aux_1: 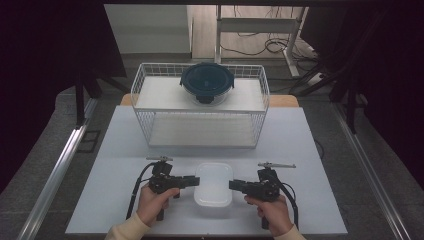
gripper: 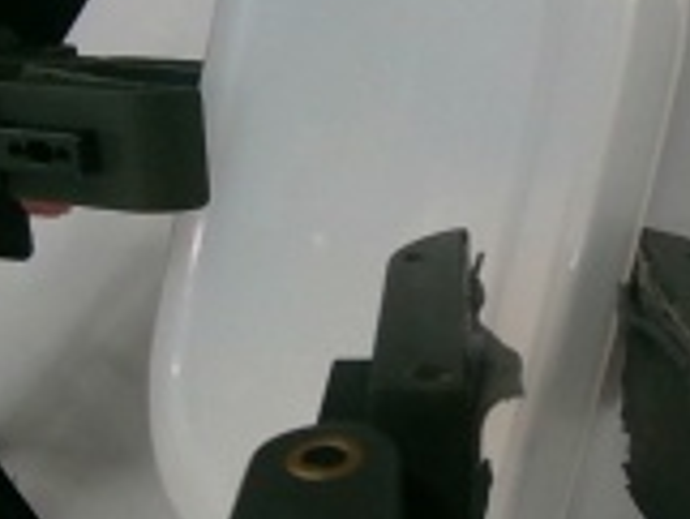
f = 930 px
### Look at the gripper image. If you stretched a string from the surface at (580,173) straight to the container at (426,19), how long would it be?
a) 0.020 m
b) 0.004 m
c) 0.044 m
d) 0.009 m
c)

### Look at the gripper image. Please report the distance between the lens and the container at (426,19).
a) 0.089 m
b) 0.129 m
b)

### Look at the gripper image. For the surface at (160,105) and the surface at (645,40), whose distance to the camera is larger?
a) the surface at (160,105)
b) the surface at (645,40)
a)

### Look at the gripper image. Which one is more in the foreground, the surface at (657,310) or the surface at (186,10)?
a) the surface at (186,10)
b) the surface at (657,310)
b)

